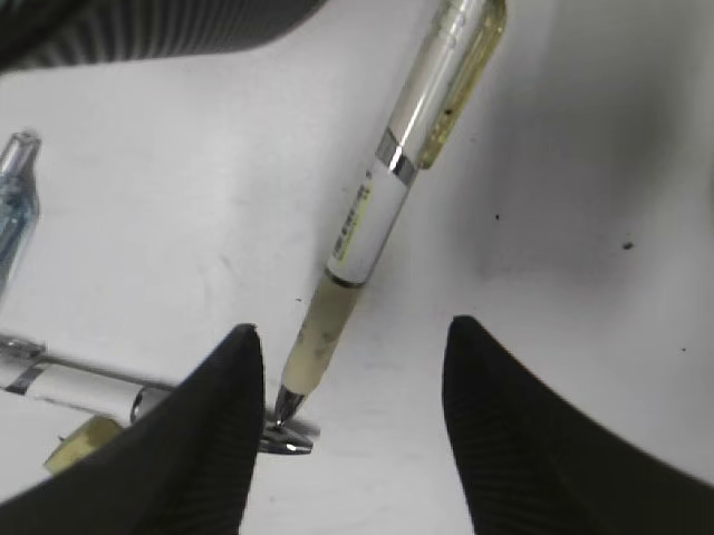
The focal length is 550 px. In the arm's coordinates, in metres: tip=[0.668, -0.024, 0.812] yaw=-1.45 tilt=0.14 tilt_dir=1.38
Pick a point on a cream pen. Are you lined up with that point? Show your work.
Cream pen: pixel (391, 212)
Going straight down, the gripper lands at: (368, 292)
Offset right in the image: about 0.006 m
Offset up in the image: about 0.023 m
Image right, in the arm's axes = (cos(yaw), sin(yaw)) = (cos(-1.45), sin(-1.45)) = (0.121, -0.993)
Image up, in the arm's axes = (-sin(yaw), cos(yaw)) = (0.993, 0.121)
Move = offset right * image right + offset up * image up = 0.006 * (0.121, -0.993) + 0.023 * (0.993, 0.121) = (0.024, -0.003) m
New position = tip + move = (0.668, -0.024) + (0.024, -0.003) = (0.692, -0.027) m
Length of the move = sqrt(0.024^2 + (-0.003)^2) = 0.024 m
Lined up (within 0.02 m)? 0.024 >= 0.02, so no
